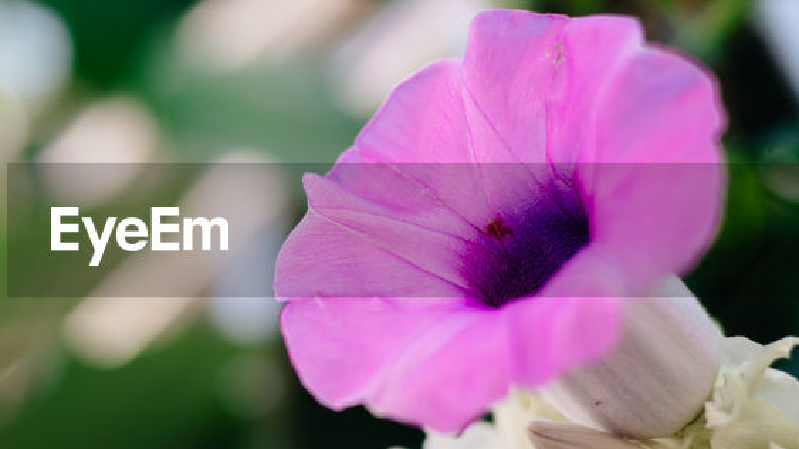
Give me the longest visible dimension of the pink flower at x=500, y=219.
5.8 cm

